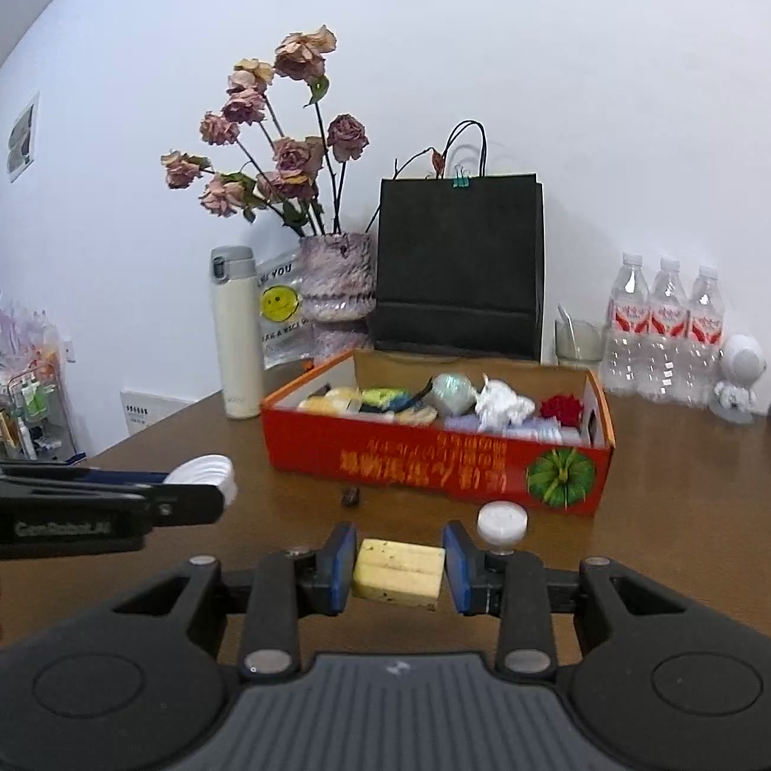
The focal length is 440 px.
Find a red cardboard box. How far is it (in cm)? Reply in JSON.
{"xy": [481, 467], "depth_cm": 36.8}
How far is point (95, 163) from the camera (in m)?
0.948
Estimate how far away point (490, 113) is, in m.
0.578
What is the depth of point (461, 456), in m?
0.369
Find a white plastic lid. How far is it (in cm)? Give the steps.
Pixel: (502, 520)
Edge pixels: (477, 522), (527, 525)
Size in pixels = √((527 − 477)² + (525 − 522)²) = 50 px
True size ≈ 4.0 cm
Distance from the camera = focal length × true size / size in pixels = 440 × 4.0 / 50 = 35.2 cm
